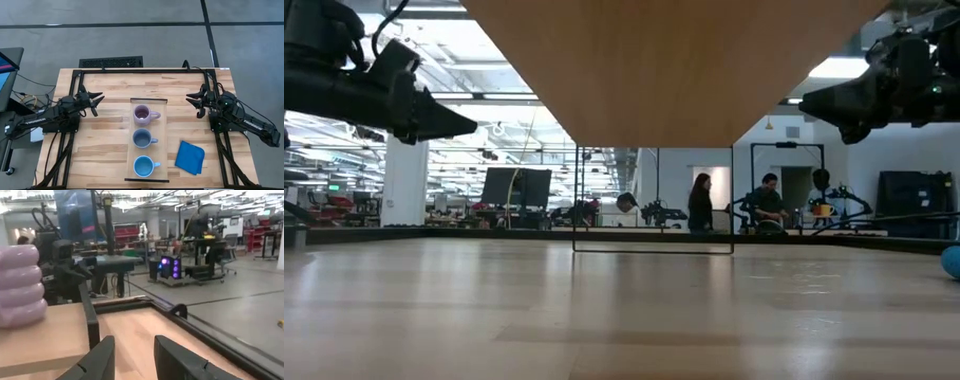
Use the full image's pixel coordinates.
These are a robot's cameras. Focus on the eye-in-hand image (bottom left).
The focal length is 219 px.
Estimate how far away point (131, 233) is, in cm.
549.8
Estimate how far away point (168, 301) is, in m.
3.711
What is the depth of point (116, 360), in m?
0.478
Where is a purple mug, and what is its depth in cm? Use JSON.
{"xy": [7, 284], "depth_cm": 25.9}
